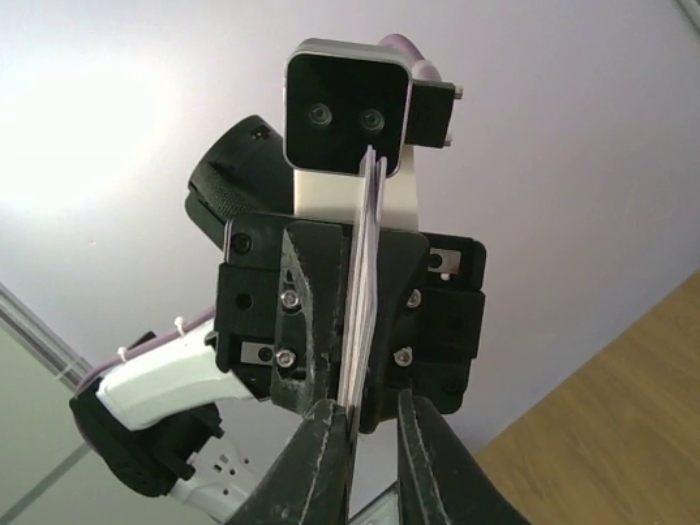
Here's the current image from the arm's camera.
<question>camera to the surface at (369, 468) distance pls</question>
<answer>83.8 cm</answer>
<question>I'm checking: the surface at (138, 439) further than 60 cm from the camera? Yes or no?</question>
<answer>no</answer>
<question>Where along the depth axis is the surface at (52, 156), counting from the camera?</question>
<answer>72.5 cm</answer>
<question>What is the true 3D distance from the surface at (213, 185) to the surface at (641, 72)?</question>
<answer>68.8 cm</answer>
